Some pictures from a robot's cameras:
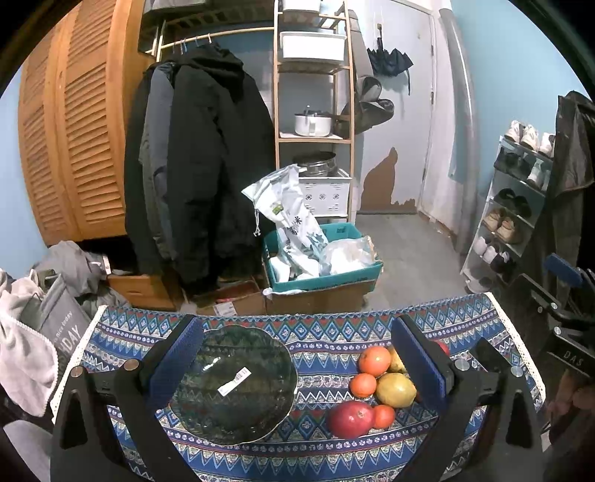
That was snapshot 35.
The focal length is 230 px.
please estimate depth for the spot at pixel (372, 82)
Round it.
70 centimeters.

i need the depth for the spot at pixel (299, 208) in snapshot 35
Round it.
76 centimeters.

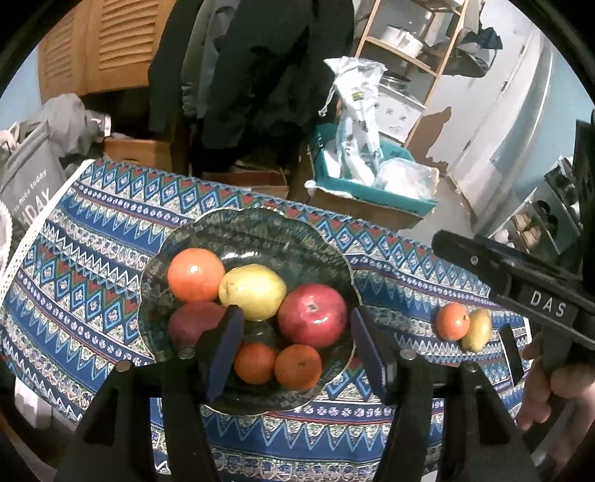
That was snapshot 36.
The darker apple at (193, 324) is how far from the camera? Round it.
18 centimeters.

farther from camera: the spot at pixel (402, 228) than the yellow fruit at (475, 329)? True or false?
True.

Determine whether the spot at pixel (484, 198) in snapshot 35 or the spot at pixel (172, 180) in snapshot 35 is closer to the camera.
The spot at pixel (172, 180) in snapshot 35.

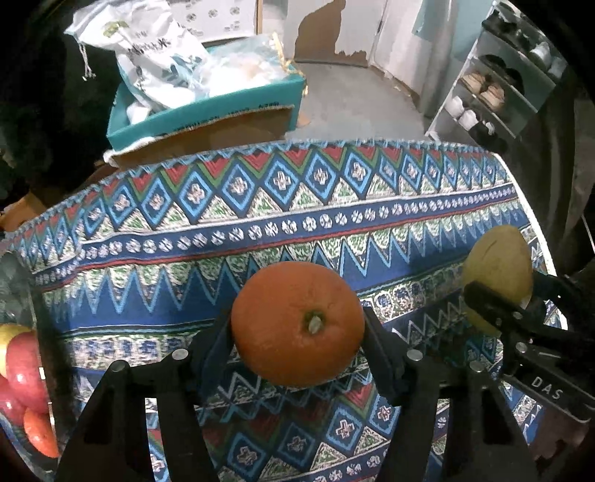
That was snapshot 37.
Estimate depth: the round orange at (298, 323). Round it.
8 centimeters.

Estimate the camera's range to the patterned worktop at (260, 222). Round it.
18 centimeters.

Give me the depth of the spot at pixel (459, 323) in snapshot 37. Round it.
17 centimeters.

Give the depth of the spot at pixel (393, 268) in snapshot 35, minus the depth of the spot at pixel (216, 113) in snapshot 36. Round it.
82 centimeters.

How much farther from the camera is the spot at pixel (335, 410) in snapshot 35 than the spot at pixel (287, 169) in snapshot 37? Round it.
9 centimeters.

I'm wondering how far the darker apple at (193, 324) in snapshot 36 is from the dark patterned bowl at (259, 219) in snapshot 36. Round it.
17 centimeters.

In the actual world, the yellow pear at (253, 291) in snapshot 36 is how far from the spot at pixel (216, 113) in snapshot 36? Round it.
42 centimeters.

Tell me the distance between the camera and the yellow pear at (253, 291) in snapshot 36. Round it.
22 centimeters.

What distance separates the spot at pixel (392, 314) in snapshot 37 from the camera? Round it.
17 centimeters.

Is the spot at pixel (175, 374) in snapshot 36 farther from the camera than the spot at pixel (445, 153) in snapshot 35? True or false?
False.

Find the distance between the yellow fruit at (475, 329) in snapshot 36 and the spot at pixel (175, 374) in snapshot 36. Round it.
42 centimeters.

